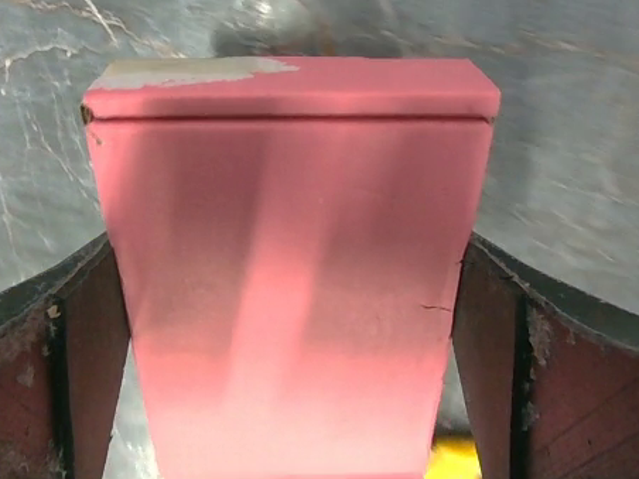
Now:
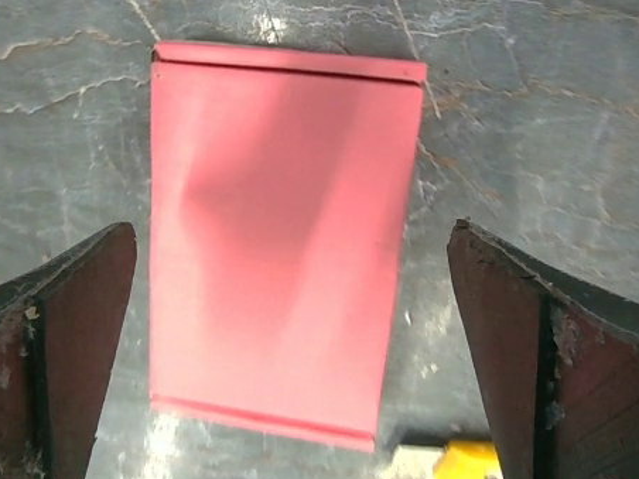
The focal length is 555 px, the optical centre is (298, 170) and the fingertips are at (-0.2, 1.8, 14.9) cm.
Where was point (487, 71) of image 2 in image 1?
[472, 24]
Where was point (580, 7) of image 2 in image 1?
out of view
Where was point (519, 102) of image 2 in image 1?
[511, 60]
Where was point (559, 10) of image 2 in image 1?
out of view
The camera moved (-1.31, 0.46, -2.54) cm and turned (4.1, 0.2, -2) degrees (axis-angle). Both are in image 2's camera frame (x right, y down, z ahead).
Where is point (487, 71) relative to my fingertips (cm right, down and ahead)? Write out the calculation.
Same point in image 1: (472, 24)
Lens distortion: small
Without the rotation = (472, 24) rotated by (-4.1, -0.2, 2) degrees = (471, 72)
Shift in x = 471 - 487 = -16 px
Pixels from centre = 471 - 298 = 173 px
Depth = (focal length * move right - pixels from centre * move ahead) / shift = (555 * (-1.31) - 173 * (-2.54)) / (-16) = (-727.05 - (-439.42)) / (-16) = -287.63 / (-16) = 18.0 cm
Right of the camera = (x - centre x) * depth / focal length = (487 - 298) * 18.0 / 555 = 6.1 cm
Down from the camera = (y - centre y) * depth / focal length = (71 - 170) * 18.0 / 555 = -3.2 cm
From the fingertips = (right, down, depth) - fingertips = (6.1, -3.2, 18.0) - (-0.2, 1.8, 14.9) = (6.3, -5.0, 3.1) cm
If I closed now, would that point be between the fingertips? no
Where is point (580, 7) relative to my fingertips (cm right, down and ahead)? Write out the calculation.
Same point in image 1: out of view, so can't triangulate
Depth by eye: about 16.4 cm
Right of the camera = (x - centre x) * depth / focal length = (580 - 298) * 16.4 / 555 = 8.3 cm
Down from the camera = (y - centre y) * depth / focal length = (7 - 170) * 16.4 / 555 = -4.8 cm
From the fingertips = (right, down, depth) - fingertips = (8.3, -4.8, 16.4) - (-0.2, 1.8, 14.9) = (8.5, -6.6, 1.5) cm
If I closed now, would that point be between the fingertips? no
